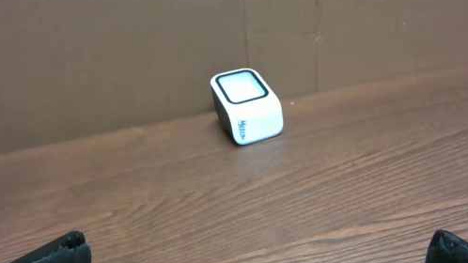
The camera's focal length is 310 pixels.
> Q: lateral offset of the white barcode scanner at [247, 102] from the end effector's fingertips.
right: 1.4 cm
> What's the approach distance from the fingertips to the white barcode scanner at [247, 102]?
38.9 cm
